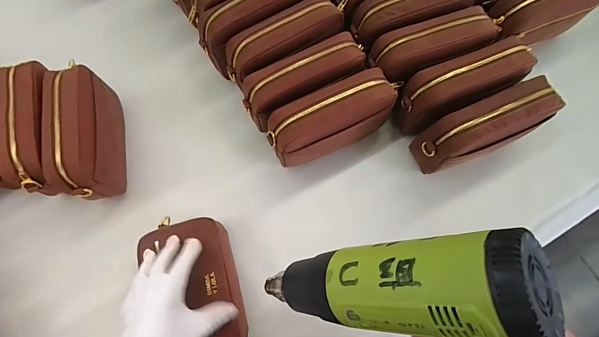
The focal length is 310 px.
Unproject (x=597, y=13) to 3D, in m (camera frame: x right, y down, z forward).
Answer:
(0.577, -0.300, 0.606)

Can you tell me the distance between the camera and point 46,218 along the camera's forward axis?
0.494 m

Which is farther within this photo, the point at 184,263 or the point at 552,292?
the point at 184,263

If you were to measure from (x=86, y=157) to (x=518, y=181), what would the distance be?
0.650m

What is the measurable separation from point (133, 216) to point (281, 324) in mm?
301

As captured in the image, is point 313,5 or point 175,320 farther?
point 313,5

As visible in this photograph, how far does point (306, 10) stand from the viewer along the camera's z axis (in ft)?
1.505

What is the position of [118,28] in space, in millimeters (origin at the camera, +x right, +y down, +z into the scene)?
(-369, -284, 612)

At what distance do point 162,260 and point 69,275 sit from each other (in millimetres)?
214

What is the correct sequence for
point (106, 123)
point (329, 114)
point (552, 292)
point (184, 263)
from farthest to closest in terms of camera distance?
point (106, 123) > point (329, 114) > point (184, 263) > point (552, 292)

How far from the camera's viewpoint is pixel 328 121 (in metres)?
0.426

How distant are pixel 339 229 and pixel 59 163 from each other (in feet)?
1.312

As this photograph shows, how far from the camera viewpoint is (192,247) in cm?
40.2

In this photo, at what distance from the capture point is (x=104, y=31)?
60.9 cm

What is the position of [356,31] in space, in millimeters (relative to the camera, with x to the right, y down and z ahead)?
(91, -217, 487)

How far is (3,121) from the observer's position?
0.405 meters

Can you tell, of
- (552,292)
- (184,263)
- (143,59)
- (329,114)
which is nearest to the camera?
(552,292)

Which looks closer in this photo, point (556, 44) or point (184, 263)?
point (184, 263)

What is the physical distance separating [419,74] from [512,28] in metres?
0.176

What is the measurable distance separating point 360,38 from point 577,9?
333 millimetres

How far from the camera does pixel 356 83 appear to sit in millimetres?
425

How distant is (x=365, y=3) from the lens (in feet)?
1.548

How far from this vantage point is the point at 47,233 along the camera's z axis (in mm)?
490
